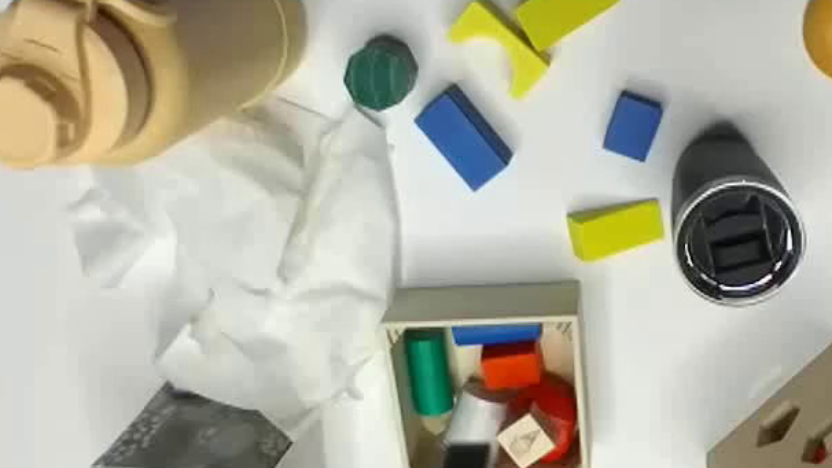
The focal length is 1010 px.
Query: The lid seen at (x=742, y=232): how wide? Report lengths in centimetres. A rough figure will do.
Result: That'd be about 7 centimetres.
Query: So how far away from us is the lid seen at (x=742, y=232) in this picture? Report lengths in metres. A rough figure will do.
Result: About 0.55 metres.
